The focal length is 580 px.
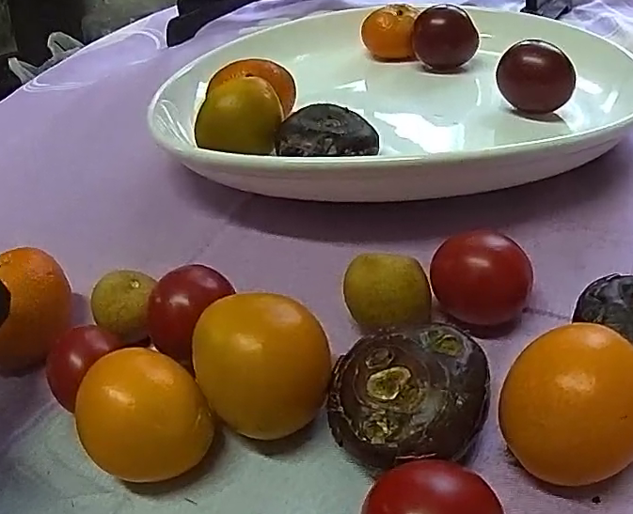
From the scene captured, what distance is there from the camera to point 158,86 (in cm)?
41.5

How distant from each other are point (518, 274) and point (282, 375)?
0.245ft

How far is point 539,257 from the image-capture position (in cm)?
19.4

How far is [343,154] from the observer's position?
226 mm

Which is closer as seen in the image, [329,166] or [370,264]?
[370,264]

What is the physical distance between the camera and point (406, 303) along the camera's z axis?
0.539ft

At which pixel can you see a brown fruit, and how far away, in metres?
(409,393), 0.131 metres

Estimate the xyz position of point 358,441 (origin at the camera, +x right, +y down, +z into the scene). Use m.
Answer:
(0.009, 0.043, 0.130)

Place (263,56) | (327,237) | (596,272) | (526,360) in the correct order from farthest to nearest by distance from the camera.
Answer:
1. (263,56)
2. (327,237)
3. (596,272)
4. (526,360)

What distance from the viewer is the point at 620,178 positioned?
0.230 meters

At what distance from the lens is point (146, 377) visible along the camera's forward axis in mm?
142

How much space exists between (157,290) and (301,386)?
0.213 ft

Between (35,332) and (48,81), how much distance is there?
0.402 metres

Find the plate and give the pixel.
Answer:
(419, 181)

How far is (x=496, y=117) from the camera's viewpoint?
0.276m

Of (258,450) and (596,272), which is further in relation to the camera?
(596,272)

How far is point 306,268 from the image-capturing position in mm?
209

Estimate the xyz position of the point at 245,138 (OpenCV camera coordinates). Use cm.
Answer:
(-3.1, -5.1, 24.2)

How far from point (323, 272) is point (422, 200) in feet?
0.180
